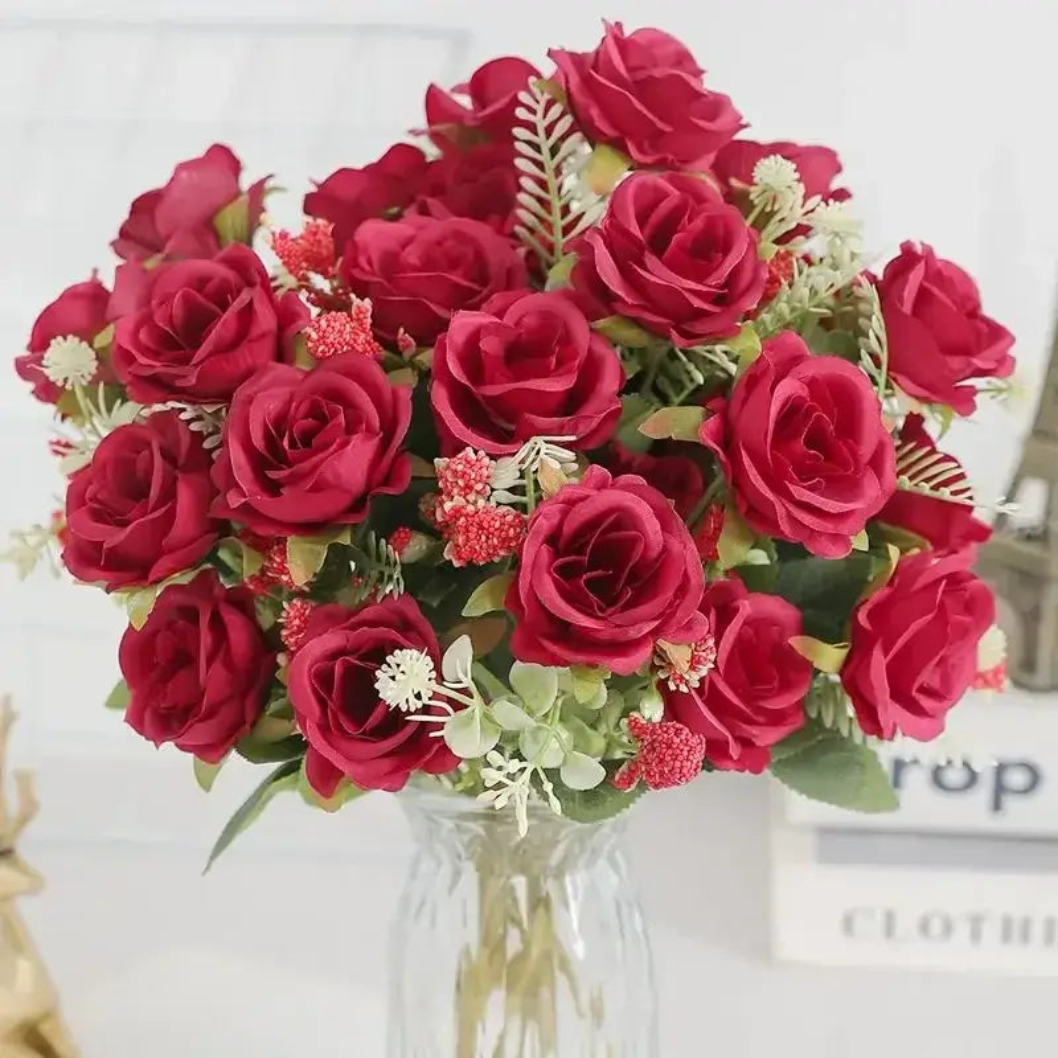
Q1. whats closer to the camera the bouquet of red roses or the green leaf at 837,774
Reply in plain English.
A1. When the bouquet of red roses and the green leaf at 837,774 are compared by distance to the camera, the closer is the bouquet of red roses.

Q2. camera to the spot at pixel 422,187 longer than camera to the spot at pixel 603,626?
A2. yes

Q3. Estimate the camera's range to the red rose at 804,447. Reply in plain English.
A3. The picture puts the red rose at 804,447 at a depth of 55.4 cm.

Q4. Need depth of the spot at pixel 962,357 from the camera. Reply in plain English.
A4. The spot at pixel 962,357 sits 61.2 cm from the camera.

